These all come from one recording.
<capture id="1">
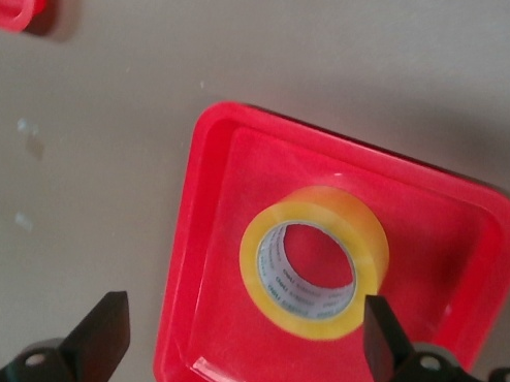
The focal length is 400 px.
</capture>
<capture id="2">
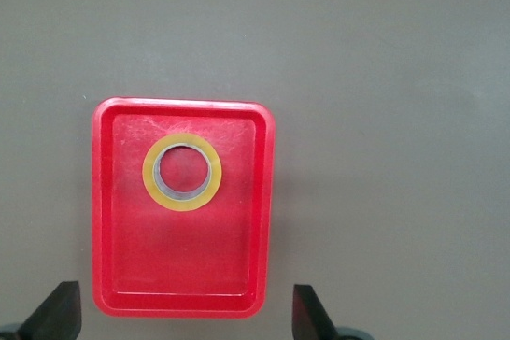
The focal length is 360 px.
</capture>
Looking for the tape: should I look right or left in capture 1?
Right.
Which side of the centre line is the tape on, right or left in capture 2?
Left.
